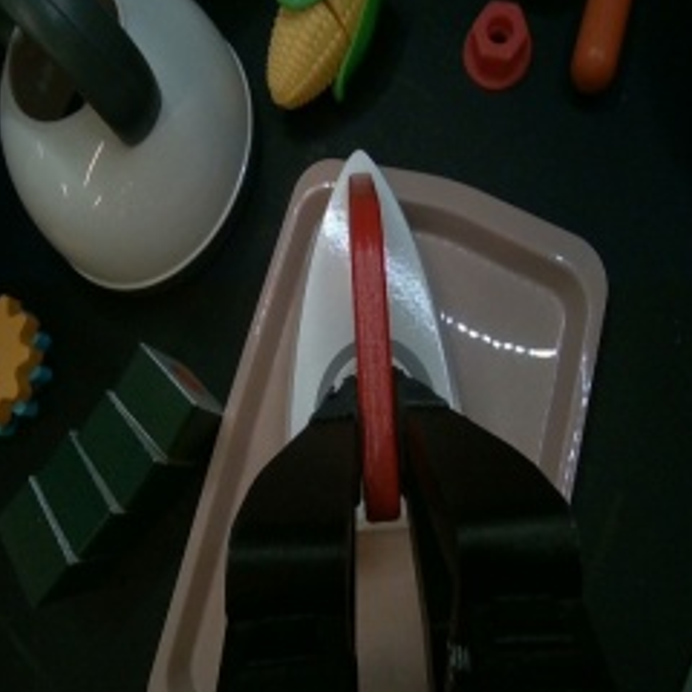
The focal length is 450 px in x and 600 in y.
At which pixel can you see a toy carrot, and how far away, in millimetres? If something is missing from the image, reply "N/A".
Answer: (x=604, y=24), 198 millimeters
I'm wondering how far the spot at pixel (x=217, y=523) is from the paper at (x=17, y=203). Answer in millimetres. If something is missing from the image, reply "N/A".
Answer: N/A
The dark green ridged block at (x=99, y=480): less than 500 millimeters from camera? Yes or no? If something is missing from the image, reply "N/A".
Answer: Yes
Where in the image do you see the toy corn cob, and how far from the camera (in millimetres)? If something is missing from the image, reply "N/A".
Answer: (x=330, y=33), 211 millimeters
